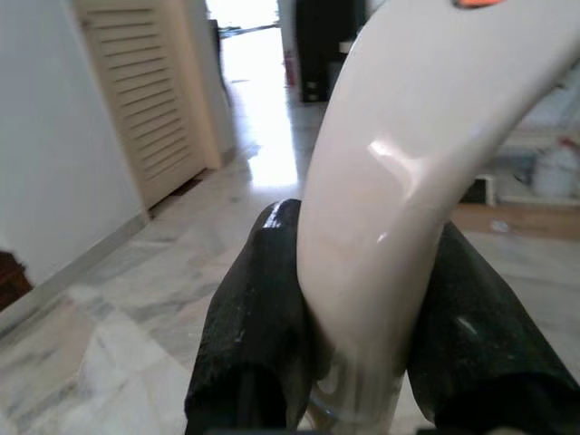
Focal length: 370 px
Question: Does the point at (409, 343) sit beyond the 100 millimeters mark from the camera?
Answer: No.

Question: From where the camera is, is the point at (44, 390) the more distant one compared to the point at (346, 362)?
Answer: Yes.

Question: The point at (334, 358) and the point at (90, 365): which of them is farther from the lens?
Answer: The point at (90, 365).

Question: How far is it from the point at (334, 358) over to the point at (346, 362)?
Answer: About 2 millimeters.

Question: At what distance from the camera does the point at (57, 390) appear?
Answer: About 942 millimeters.

